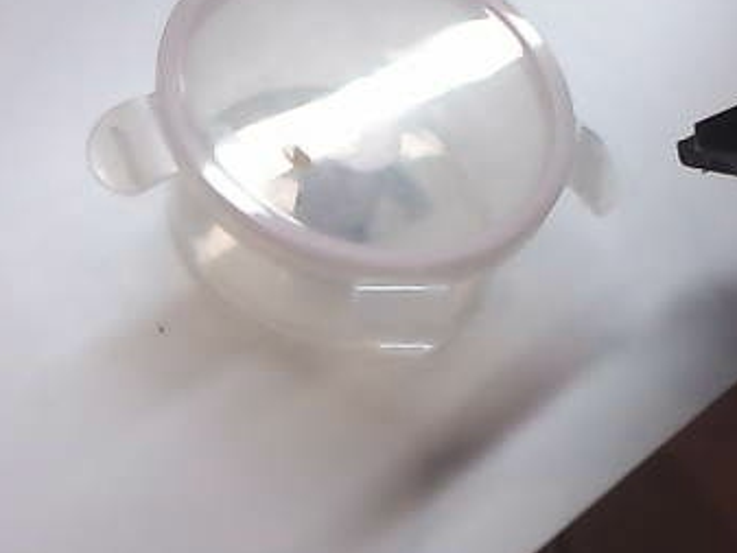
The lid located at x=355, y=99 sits 38.8 cm from the camera.
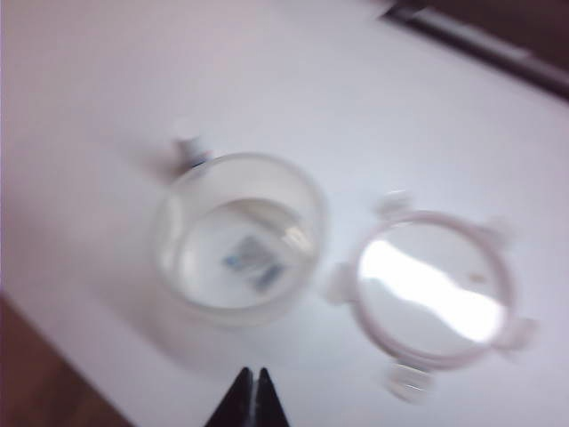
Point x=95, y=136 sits 49.3 cm from the camera.
